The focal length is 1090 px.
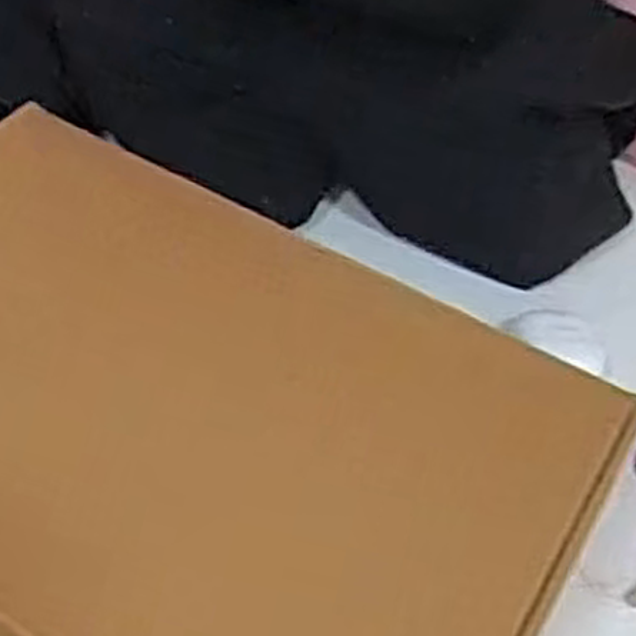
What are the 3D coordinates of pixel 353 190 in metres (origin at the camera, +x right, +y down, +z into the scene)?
(0.022, -0.081, 0.715)

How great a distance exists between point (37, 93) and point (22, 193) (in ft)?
0.51

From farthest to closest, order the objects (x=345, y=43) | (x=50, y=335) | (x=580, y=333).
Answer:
(x=345, y=43) > (x=580, y=333) > (x=50, y=335)

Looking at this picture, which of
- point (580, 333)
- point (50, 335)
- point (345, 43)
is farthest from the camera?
point (345, 43)

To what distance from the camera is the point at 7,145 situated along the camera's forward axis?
0.57m

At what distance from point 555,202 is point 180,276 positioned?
24.7 cm

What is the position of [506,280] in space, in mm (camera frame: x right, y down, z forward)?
(116, -22, 697)

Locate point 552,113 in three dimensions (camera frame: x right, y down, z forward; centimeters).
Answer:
(13.7, -12.0, 67.7)

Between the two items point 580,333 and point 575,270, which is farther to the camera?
point 575,270

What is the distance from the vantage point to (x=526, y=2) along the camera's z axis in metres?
0.67

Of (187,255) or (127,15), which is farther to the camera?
(127,15)

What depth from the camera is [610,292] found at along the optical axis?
70.7cm

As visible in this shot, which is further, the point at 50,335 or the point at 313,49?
the point at 313,49

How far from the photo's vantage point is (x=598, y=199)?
0.72 m

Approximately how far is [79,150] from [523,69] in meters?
0.27

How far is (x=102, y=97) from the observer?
70.0 cm

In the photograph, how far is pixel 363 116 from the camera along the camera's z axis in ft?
2.31

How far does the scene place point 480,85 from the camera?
27.03 inches

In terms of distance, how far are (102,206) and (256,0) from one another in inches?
7.98

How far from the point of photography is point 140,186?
1.905 feet

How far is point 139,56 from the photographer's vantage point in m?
0.70

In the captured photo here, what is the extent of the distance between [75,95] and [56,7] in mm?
57

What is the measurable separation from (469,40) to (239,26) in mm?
142
